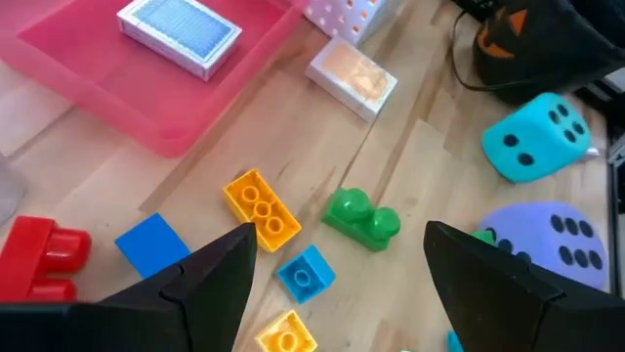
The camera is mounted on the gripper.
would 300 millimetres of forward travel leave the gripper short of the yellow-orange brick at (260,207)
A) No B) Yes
A

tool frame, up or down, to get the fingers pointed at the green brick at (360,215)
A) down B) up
A

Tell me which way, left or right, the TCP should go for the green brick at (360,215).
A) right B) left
A

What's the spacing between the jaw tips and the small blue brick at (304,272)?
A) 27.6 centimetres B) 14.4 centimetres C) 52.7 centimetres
B

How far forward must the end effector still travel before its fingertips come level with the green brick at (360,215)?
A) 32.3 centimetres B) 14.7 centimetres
B

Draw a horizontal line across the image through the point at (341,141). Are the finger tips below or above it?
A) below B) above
A

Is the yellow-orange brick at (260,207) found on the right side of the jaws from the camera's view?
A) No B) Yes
A

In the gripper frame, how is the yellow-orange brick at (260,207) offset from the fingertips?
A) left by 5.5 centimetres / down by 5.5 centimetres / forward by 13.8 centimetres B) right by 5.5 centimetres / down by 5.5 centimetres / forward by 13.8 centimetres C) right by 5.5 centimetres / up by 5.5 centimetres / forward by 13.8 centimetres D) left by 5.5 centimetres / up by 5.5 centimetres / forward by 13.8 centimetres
A

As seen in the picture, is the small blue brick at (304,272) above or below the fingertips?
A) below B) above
A

